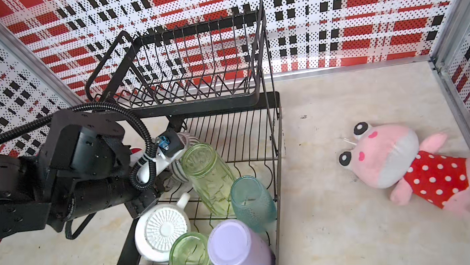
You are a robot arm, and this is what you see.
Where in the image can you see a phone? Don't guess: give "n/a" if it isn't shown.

n/a

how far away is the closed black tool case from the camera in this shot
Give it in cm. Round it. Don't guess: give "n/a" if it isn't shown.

n/a

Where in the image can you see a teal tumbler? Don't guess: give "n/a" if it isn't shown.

[251, 201]

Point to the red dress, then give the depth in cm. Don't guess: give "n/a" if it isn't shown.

[437, 178], 36cm

